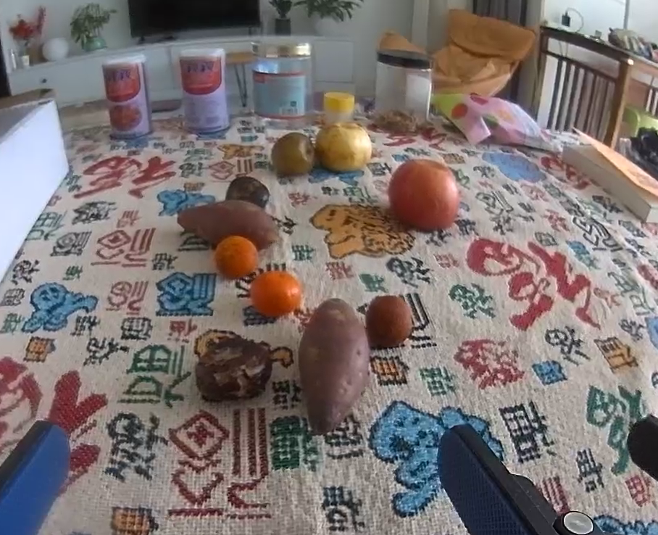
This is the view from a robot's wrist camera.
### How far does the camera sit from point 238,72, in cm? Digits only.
255.0

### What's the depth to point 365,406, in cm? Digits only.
23.6

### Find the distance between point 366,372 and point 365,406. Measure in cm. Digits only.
2.3

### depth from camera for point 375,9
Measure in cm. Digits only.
265.3

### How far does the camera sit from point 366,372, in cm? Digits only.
22.8

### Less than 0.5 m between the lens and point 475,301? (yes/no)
yes

